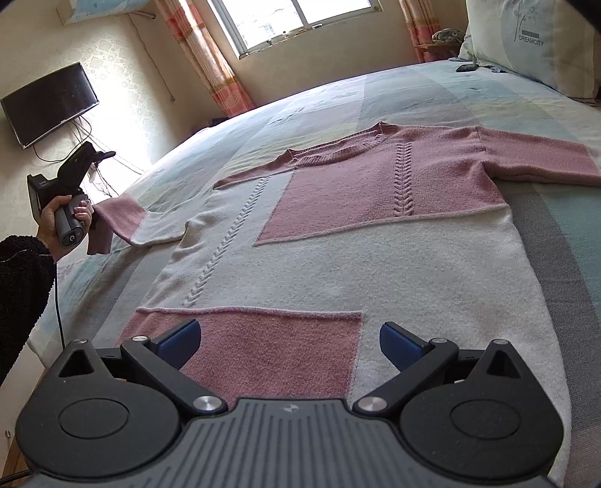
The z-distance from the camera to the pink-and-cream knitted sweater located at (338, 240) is 27.7 cm.
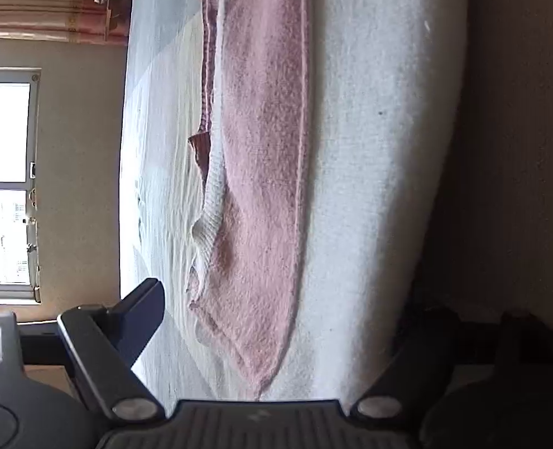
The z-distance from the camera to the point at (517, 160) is 10.0 cm.
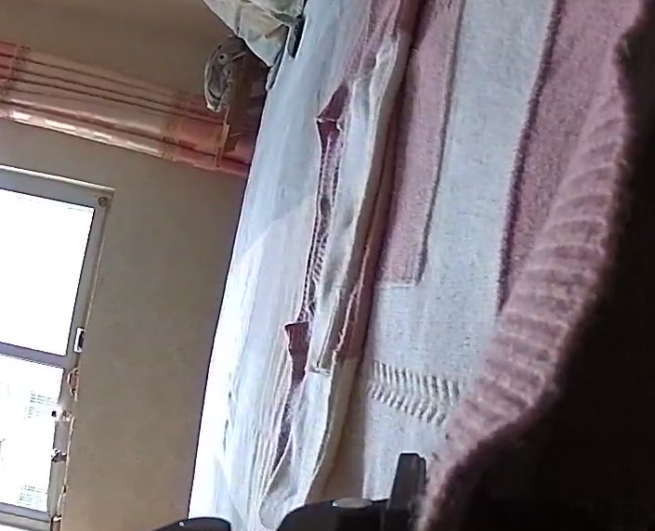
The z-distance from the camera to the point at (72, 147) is 261.0 cm.
